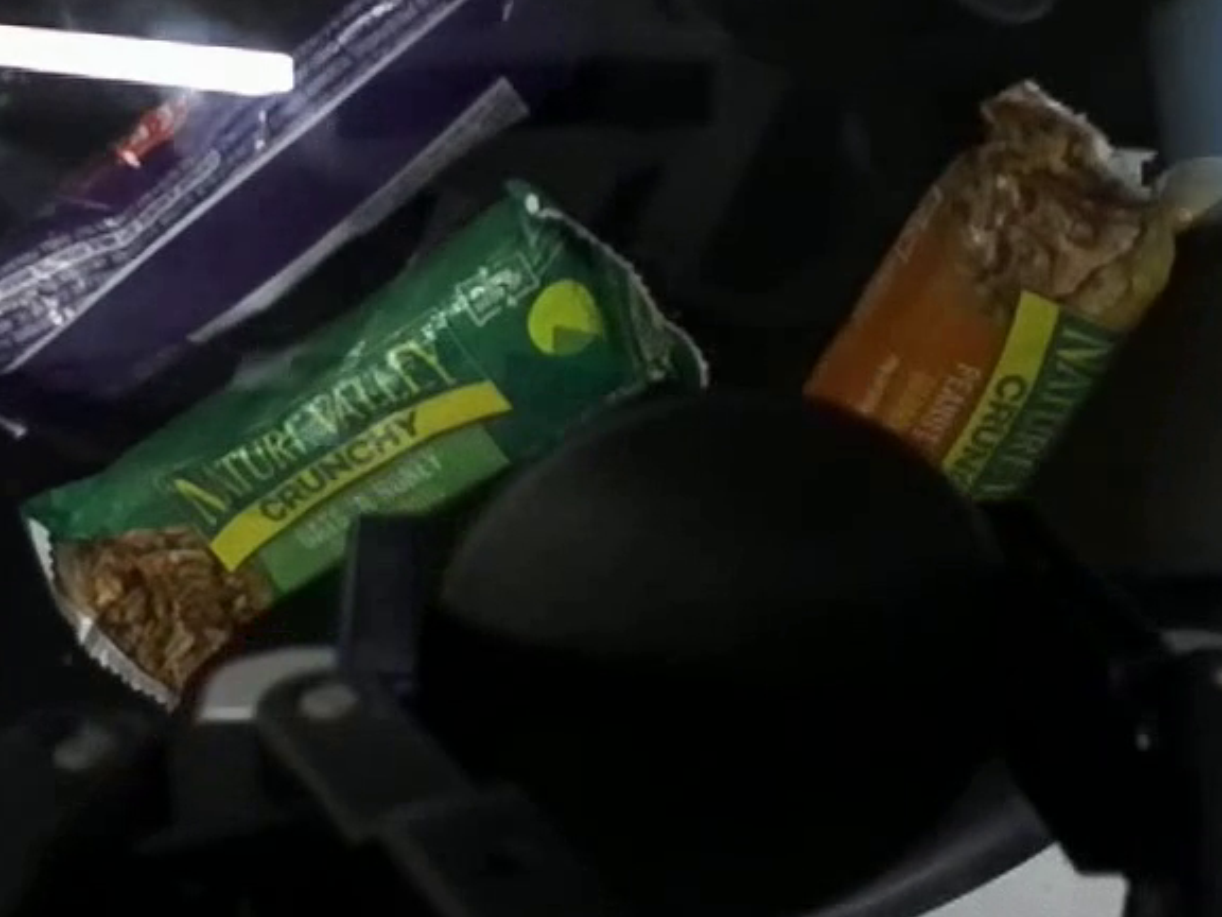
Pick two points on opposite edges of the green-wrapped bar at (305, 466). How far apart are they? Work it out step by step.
Actual size: about 12.9 cm
Endpoints: (62, 613), (631, 270)
Size in pixels = sqrt((631 - 62)^2 + (613 - 270)^2) = 664 px
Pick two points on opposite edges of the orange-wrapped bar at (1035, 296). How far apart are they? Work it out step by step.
Actual size: about 4.2 cm
Endpoints: (913, 213), (1113, 349)
Size in pixels = sqrt((1113 - 913)^2 + (349 - 213)^2) = 242 px
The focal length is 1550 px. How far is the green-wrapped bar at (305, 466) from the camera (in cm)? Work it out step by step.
Depth = focal length * actual size / size in pixels = 1550 * 12.9 / 664 = 30.1 cm
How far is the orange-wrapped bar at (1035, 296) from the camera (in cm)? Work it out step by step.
Depth = focal length * actual size / size in pixels = 1550 * 4.2 / 242 = 26.9 cm
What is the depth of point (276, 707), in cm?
12.2
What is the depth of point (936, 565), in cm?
15.0
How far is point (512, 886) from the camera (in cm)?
9.1
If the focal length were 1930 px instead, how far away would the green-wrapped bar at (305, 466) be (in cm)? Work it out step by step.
Depth = focal length * actual size / size in pixels = 1930 * 12.9 / 664 = 37.5 cm
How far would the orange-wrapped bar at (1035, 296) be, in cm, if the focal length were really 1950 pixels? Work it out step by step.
Depth = focal length * actual size / size in pixels = 1950 * 4.2 / 242 = 33.8 cm
